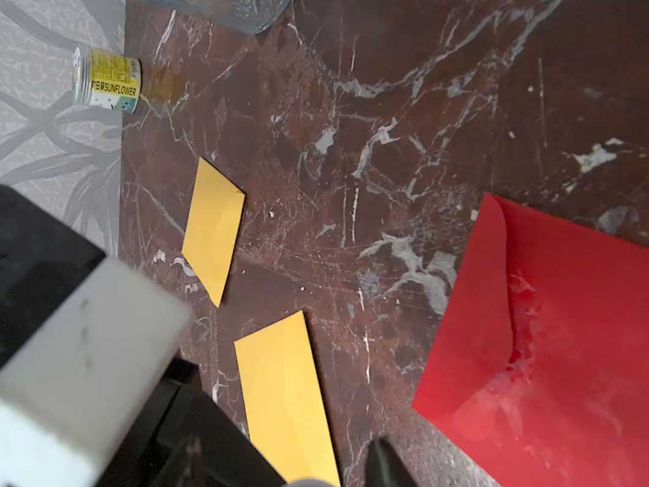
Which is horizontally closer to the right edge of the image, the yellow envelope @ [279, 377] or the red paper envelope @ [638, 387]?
the red paper envelope
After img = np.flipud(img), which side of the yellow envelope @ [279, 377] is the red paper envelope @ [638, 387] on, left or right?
right
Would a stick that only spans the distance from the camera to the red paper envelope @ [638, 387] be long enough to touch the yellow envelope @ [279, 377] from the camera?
no
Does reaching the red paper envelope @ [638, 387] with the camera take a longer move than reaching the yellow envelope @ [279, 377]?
no
